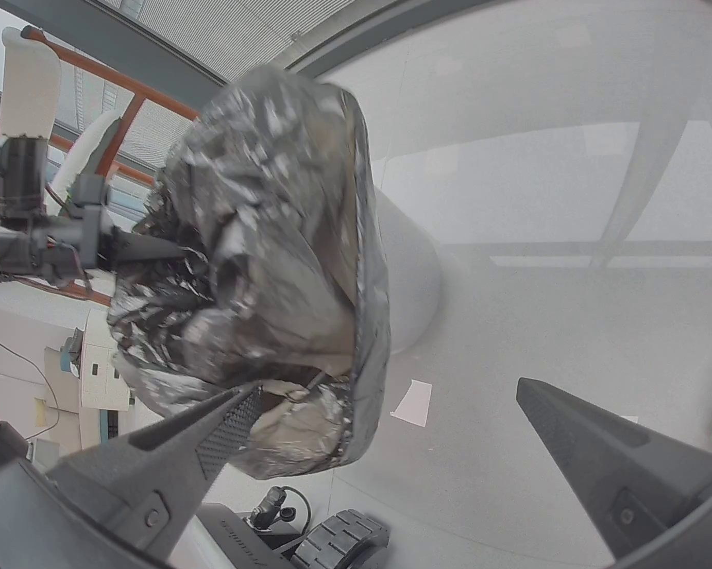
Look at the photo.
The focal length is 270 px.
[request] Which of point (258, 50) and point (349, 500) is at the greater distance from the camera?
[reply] Point (258, 50) is the more distant one.
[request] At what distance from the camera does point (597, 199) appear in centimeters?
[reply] It's 21.1 cm away.
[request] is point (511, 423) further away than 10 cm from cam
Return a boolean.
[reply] True
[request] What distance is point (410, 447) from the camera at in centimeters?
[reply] 30.7 cm from the camera.
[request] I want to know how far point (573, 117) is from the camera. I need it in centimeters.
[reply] Looks like 22.6 cm.
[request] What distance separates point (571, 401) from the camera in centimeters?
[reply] Close to 6.1 cm.
